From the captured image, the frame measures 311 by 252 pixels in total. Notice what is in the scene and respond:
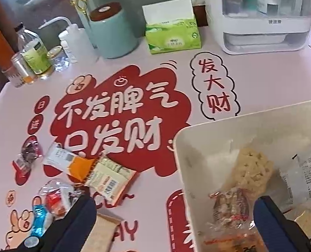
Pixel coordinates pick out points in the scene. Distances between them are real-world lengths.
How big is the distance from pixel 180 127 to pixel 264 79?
21.7cm

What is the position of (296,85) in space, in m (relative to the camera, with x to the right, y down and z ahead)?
(0.300, -0.093, 0.384)

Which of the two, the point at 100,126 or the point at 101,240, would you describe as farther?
the point at 100,126

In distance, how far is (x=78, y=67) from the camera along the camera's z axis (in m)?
0.587

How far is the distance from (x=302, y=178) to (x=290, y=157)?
75 millimetres

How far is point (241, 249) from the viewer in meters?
0.209

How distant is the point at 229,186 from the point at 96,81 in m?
0.404

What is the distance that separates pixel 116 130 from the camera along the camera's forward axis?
0.417 m

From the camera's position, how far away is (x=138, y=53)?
554 mm

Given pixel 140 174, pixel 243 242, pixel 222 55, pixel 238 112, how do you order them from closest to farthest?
1. pixel 243 242
2. pixel 140 174
3. pixel 238 112
4. pixel 222 55

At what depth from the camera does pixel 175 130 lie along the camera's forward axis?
0.387 meters

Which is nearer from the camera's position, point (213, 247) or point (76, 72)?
point (213, 247)

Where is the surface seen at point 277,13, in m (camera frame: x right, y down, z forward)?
(0.252, -0.247, 0.360)

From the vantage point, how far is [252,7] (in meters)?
0.367

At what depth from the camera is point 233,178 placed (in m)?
0.279

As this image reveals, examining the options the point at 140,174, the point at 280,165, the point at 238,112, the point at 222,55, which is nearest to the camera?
the point at 280,165

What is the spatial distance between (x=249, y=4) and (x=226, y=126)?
288 mm

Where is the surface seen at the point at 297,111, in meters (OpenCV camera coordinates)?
(0.209, -0.025, 0.268)

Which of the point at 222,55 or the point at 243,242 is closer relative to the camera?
the point at 243,242

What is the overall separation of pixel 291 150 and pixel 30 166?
1.709ft

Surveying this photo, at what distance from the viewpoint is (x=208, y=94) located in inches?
16.48

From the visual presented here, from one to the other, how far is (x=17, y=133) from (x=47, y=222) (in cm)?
29.4

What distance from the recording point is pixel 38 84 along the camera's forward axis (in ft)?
1.968
